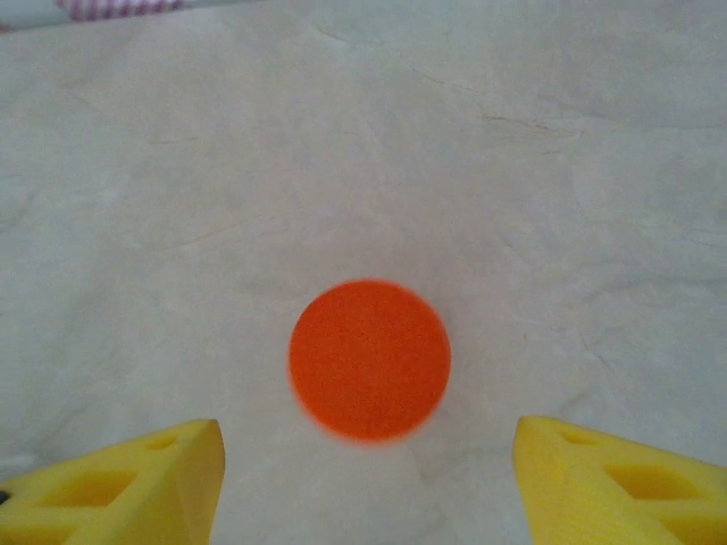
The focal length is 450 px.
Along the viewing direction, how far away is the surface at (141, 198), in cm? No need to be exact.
Its depth is about 28 cm.
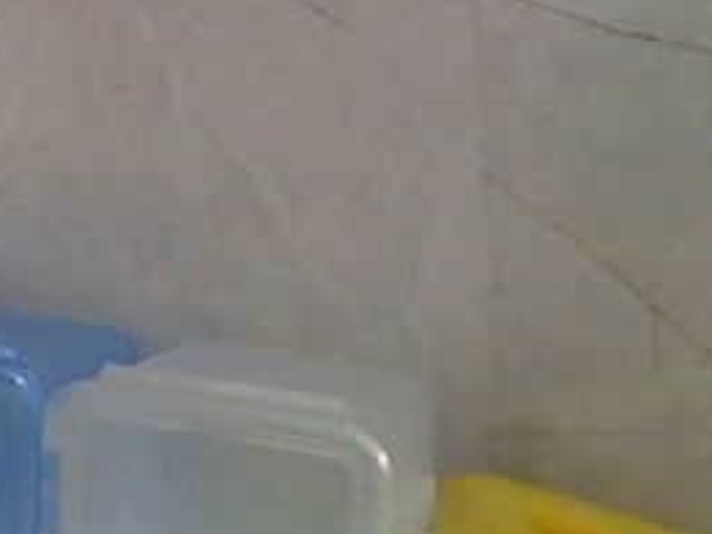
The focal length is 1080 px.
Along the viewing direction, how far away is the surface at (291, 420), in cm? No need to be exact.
Its depth is about 9 cm.
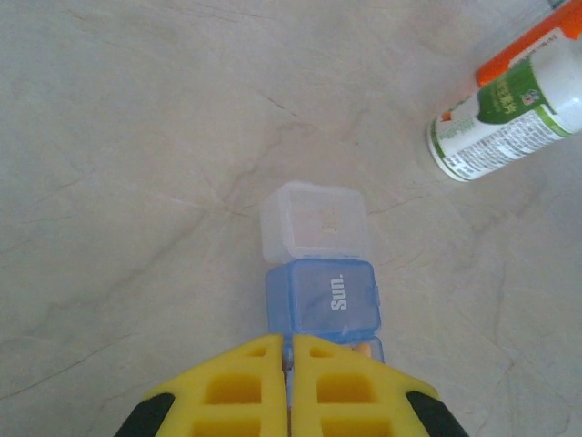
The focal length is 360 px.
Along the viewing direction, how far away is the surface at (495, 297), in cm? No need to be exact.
Its depth is about 22 cm.
